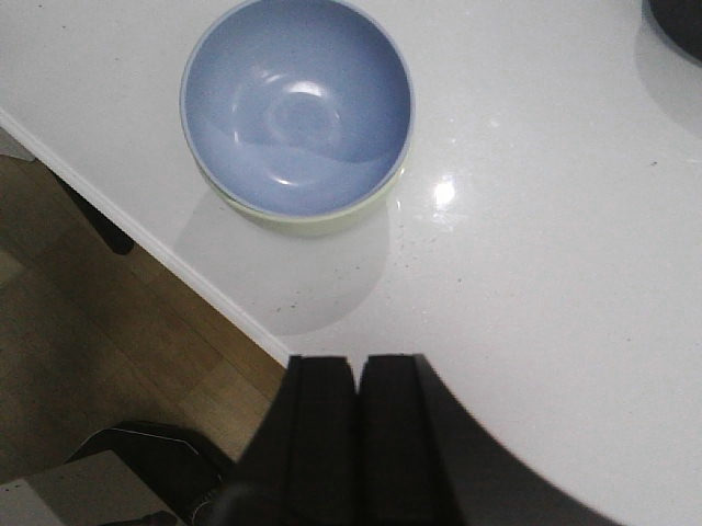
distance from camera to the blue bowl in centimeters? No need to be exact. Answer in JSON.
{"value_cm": 37}
